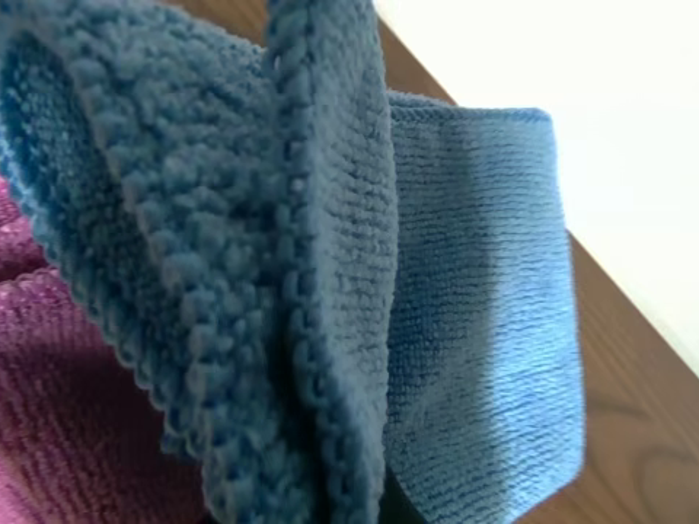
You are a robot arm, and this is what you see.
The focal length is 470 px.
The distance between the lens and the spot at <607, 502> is 34 cm.
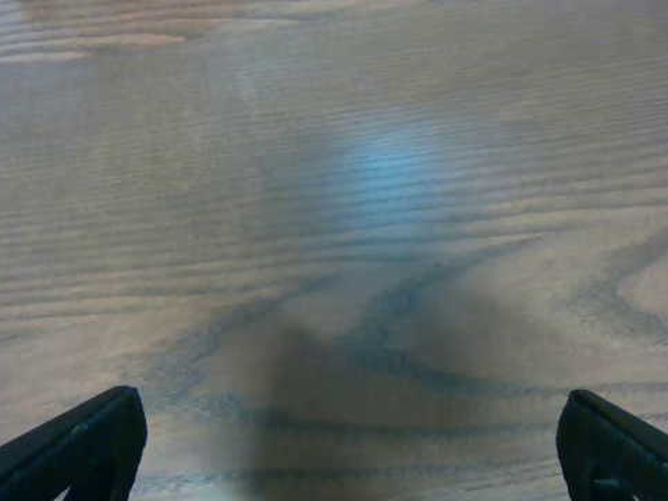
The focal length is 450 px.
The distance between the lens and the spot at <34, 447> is 7 cm.
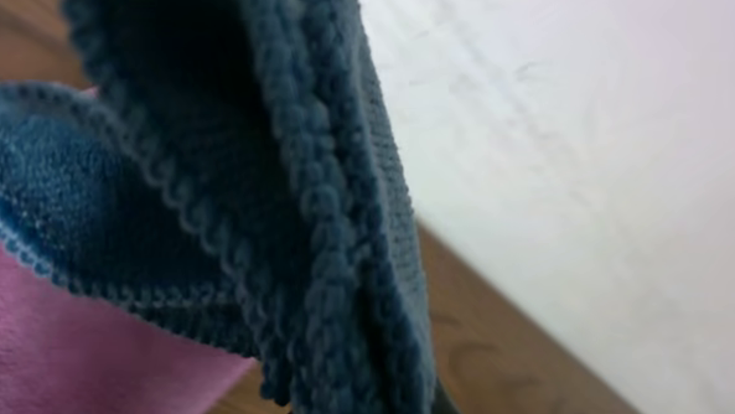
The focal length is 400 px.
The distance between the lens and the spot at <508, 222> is 43 cm.
